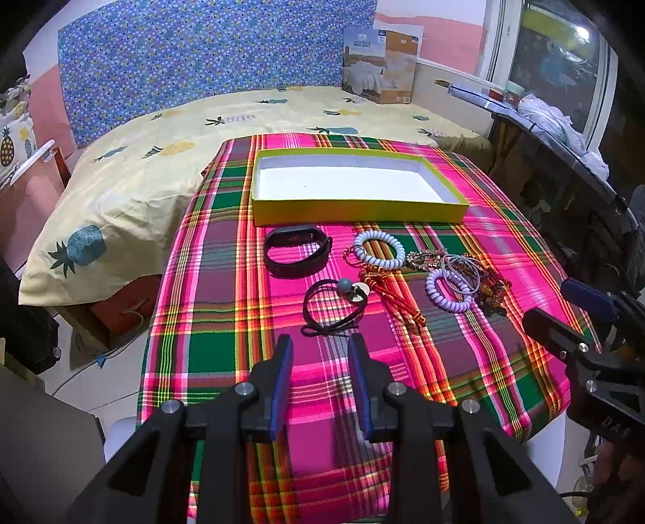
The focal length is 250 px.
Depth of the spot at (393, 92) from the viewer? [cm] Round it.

Approximately 119 centimeters.

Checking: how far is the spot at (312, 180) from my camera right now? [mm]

335 millimeters, roughly.

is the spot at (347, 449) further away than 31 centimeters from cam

no

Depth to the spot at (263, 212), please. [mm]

It's 251 millimeters away.

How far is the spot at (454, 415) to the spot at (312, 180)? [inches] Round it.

Roughly 13 inches in a straight line.

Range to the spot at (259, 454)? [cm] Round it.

Looks like 13 centimeters.

